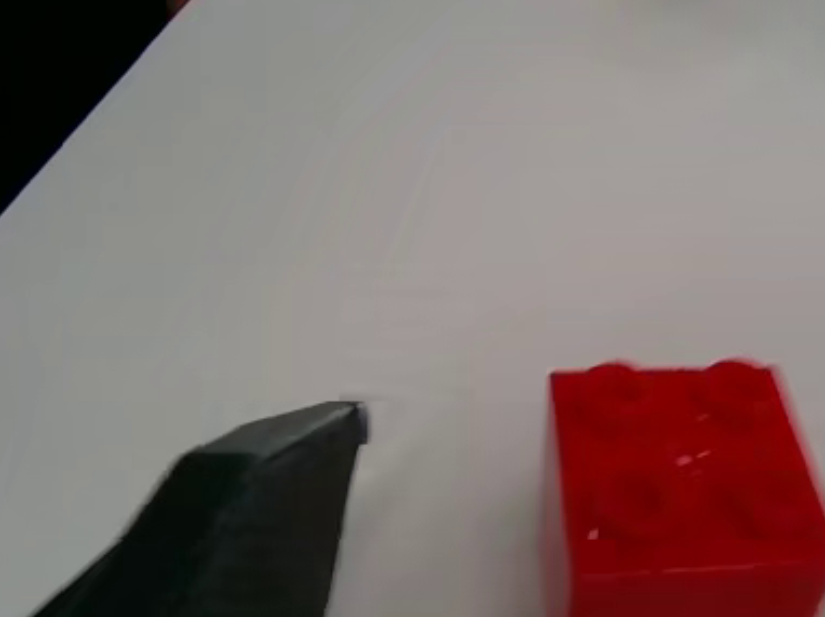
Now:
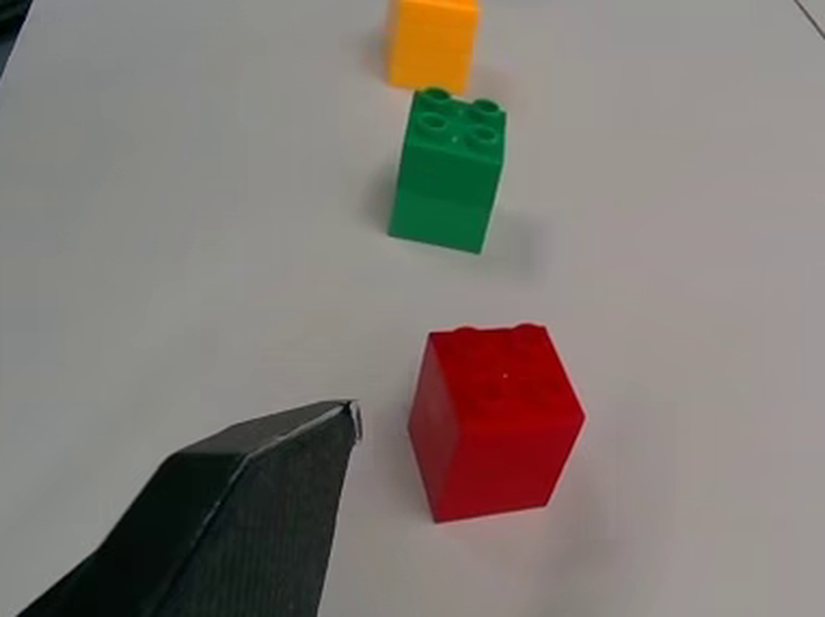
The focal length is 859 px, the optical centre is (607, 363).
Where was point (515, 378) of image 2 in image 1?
[700, 468]
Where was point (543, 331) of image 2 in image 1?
[766, 375]
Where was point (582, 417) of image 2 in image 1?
out of view
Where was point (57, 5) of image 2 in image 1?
out of view
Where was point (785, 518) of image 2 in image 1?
out of view
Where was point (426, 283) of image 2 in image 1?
[605, 299]
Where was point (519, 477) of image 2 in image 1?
out of view
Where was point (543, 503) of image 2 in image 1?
out of view
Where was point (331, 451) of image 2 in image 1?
on the gripper
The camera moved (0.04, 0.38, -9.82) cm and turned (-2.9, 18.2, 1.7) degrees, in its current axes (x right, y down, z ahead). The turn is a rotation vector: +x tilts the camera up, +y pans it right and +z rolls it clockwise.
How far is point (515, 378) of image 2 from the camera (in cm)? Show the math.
Match in image 1: (700, 468)
Lens distortion: small
Without the rotation = (700, 468) rotated by (2.9, -18.2, -1.7) degrees = (427, 426)
Disparity in x = 427 - 515 = -88 px
Pixels from centre = 427 - 607 = -180 px
Depth = (focal length * move right - pixels from centre * move ahead) / disparity = (859 * 0.04 - (-180) * (-9.82)) / (-88) = (34.36 - 1767.6) / (-88) = -1733.24 / (-88) = 19.7 cm
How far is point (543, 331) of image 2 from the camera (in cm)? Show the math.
Match in image 1: (766, 375)
Lens distortion: small
Without the rotation = (766, 375) rotated by (2.9, -18.2, -1.7) degrees = (490, 331)
Disparity in x = 490 - 543 = -53 px
Pixels from centre = 490 - 607 = -117 px
Depth = (focal length * move right - pixels from centre * move ahead) / disparity = (859 * 0.04 - (-117) * (-9.82)) / (-53) = (34.36 - 1148.94) / (-53) = -1114.58 / (-53) = 21.0 cm
